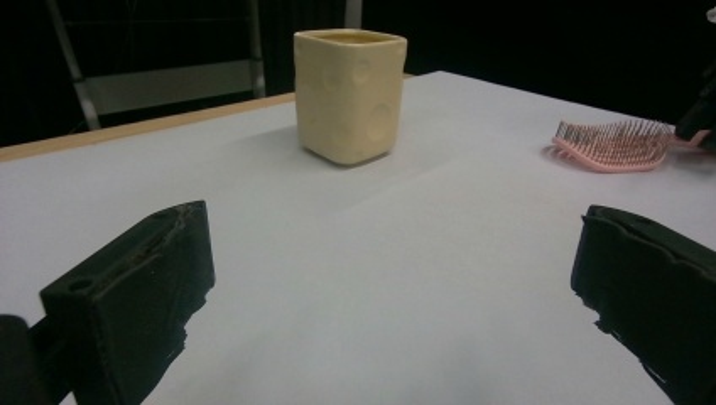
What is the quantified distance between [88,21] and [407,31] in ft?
3.969

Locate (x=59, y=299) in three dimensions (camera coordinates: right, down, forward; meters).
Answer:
(-0.045, 0.015, 0.055)

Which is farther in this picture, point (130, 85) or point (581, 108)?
point (130, 85)

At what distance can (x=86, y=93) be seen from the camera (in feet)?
4.610

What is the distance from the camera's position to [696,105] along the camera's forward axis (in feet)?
1.239

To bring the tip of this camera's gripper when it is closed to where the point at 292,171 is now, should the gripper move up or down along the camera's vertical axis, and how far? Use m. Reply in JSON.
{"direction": "up", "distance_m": 0.037}

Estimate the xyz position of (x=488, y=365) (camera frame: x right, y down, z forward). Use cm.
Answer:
(6.4, 7.9, 17.7)

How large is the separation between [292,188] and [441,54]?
116.2 centimetres

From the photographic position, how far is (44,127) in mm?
1407

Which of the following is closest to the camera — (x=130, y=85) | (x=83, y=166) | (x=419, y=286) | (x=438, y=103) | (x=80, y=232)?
(x=419, y=286)

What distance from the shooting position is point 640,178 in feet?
1.192

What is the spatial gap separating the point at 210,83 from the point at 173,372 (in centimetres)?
178.3

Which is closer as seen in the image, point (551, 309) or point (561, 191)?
point (551, 309)

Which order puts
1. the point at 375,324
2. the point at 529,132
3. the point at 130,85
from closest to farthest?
the point at 375,324
the point at 529,132
the point at 130,85

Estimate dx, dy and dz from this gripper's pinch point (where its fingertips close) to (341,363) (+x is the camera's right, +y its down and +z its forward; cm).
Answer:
(-1.7, 6.9, 6.1)

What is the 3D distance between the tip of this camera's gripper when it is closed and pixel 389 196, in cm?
19.5

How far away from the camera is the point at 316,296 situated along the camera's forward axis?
8.26 inches

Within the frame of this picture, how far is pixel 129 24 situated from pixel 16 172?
1.520 metres

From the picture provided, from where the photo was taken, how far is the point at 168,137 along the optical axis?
0.391 m

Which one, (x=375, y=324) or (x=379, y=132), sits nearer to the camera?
(x=375, y=324)

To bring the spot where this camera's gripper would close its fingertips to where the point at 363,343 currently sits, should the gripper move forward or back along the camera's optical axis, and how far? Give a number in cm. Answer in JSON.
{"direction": "forward", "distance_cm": 7.1}

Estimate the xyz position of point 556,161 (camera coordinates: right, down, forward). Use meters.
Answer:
(0.211, -0.045, 0.388)

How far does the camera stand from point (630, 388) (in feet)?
0.560

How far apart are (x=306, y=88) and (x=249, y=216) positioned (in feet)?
0.438

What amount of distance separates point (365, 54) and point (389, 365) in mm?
230

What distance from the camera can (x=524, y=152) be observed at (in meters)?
0.404

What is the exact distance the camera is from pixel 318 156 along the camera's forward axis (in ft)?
1.208
